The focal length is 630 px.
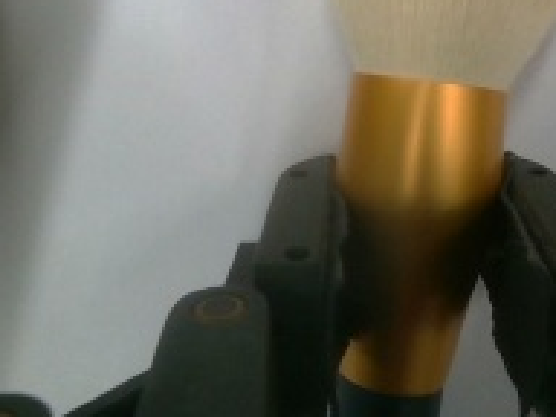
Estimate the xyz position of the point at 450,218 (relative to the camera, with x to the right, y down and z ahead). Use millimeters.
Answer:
(23, 1, 82)

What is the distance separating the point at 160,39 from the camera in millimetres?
112

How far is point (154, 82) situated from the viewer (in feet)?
0.370

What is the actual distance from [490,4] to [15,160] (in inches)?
3.40

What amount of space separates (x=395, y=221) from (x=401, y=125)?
1.3cm

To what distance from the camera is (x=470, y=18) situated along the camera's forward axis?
0.222ft

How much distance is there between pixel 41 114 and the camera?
11.5 centimetres

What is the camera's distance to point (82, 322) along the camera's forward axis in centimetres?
11.8

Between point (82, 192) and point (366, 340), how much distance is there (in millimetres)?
58

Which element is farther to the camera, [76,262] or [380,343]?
[76,262]

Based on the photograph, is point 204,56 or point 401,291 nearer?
point 401,291

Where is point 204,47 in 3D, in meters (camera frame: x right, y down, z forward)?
(-0.013, -0.029, 0.111)

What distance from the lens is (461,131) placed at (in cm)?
7.8

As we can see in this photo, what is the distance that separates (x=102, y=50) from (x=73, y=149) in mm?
18

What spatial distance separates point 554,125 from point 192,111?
65mm

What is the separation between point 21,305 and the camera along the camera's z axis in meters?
0.118

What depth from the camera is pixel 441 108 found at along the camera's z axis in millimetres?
76

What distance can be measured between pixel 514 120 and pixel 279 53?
0.144 ft

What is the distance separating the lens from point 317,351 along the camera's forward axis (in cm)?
7.1

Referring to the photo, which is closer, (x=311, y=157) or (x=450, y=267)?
(x=450, y=267)

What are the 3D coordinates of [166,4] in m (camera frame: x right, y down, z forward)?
(-0.019, -0.036, 0.111)
